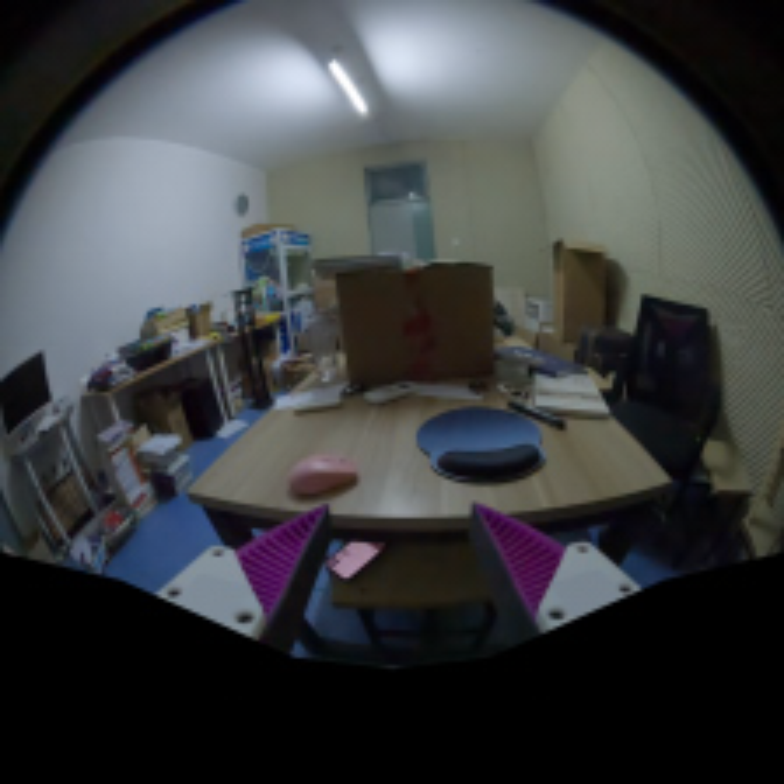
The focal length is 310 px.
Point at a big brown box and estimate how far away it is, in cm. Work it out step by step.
Location: (435, 323)
Edge pixels: (339, 328), (493, 318)
Apparent size = sqrt((493 - 339)^2 + (328 - 318)^2) = 154 px
True size ≈ 41.7 cm
Distance = focal length * true size / apparent size = 310 * 41.7 / 154 = 83.9 cm
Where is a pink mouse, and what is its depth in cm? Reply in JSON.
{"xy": [313, 474], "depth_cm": 42.4}
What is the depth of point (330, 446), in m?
0.56
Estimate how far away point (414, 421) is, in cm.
62.2
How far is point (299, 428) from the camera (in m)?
0.64
